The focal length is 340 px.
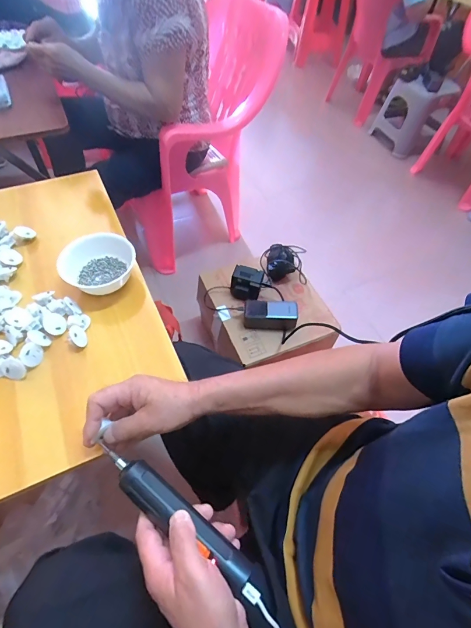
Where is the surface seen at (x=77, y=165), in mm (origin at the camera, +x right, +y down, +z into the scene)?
(-542, -512, 1166)

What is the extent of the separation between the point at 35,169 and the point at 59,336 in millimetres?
1066

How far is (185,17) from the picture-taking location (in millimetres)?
699

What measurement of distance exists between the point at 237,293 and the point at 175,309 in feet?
1.57

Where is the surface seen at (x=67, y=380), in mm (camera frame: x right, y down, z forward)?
(-231, 91, 467)

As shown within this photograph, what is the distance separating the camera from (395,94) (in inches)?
69.70

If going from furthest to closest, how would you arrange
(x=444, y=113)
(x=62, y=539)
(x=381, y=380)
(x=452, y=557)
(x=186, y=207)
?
(x=444, y=113) → (x=186, y=207) → (x=62, y=539) → (x=381, y=380) → (x=452, y=557)

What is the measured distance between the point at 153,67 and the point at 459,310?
2.613 feet

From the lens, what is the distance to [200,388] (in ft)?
1.32

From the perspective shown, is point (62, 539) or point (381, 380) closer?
point (381, 380)

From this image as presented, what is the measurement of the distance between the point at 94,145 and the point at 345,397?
1.08 m

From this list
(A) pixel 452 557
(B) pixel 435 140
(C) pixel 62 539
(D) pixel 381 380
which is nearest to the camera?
(A) pixel 452 557

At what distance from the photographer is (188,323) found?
1.10 m

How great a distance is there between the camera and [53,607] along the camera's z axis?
0.32 metres

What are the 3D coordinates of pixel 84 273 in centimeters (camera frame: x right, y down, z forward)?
(-24.9, -6.7, 56.1)

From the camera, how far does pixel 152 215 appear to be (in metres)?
1.09

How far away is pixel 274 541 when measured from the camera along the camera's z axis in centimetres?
41.4

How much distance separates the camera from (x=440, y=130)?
1538 millimetres

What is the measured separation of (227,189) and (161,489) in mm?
1011

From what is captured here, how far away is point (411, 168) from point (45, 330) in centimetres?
190.6

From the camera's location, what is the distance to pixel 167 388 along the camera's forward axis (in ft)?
1.31

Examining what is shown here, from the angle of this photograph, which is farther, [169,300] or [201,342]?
[169,300]

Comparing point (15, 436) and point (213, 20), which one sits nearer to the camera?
point (15, 436)
